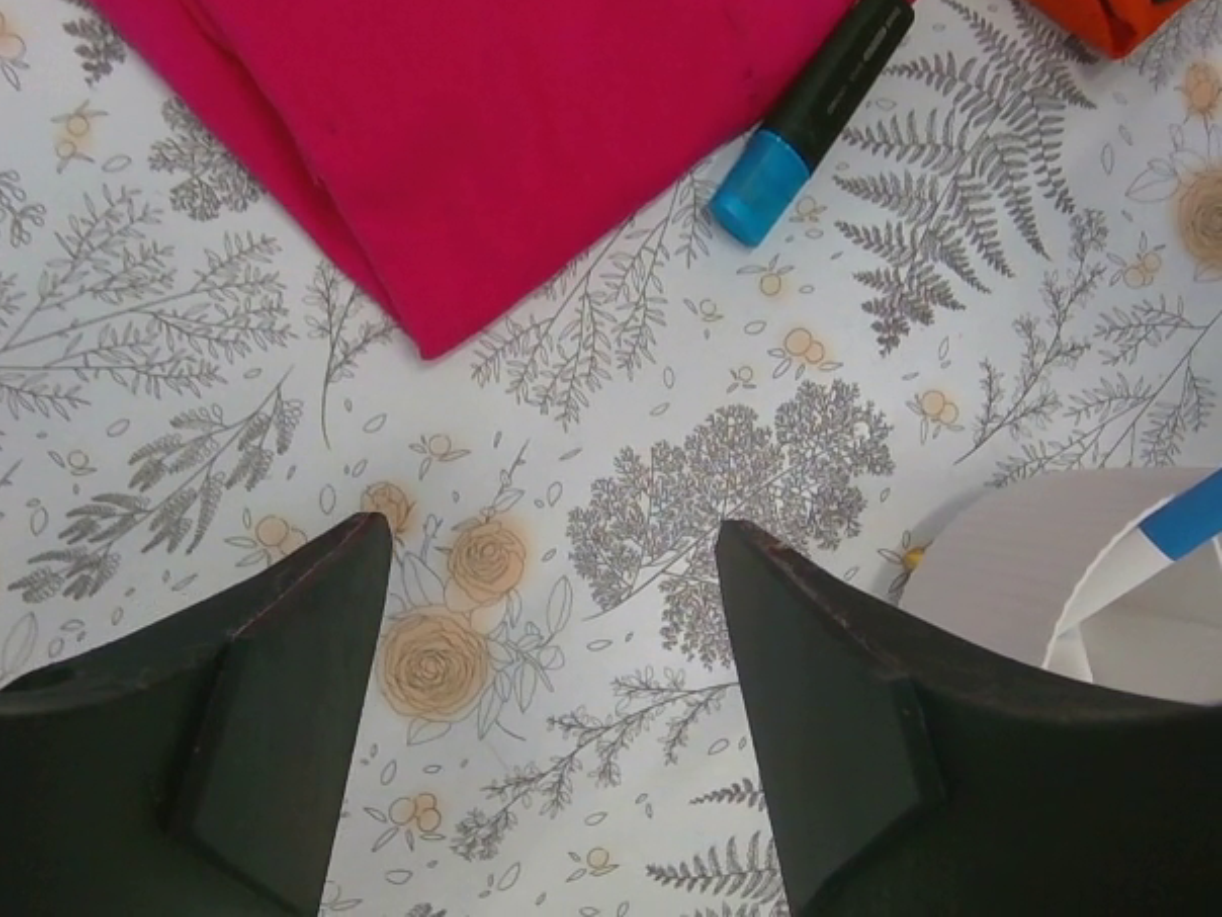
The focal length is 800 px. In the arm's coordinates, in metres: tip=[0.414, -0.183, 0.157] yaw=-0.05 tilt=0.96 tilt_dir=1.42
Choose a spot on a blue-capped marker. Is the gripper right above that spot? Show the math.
Blue-capped marker: pixel (812, 86)
Spot straight below the gripper: (498, 515)
Gap right in the picture ≈ 0.107 m
Gap up in the picture ≈ 0.154 m
Picture right, in the arm's axes = (cos(yaw), sin(yaw)) = (cos(-0.05), sin(-0.05)) = (0.999, -0.050)
Picture up, in the arm's axes = (-sin(yaw), cos(yaw)) = (0.050, 0.999)
Move = gap right × picture right + gap up × picture up = 0.107 × (0.999, -0.050) + 0.154 × (0.050, 0.999) = (0.115, 0.148) m
Target = tip + move = (0.414, -0.183) + (0.115, 0.148) = (0.529, -0.035) m
Distance to move = √(0.115² + 0.148²) = 0.187 m
Lined up (within 0.02 m)? 0.187 ≥ 0.02, so no
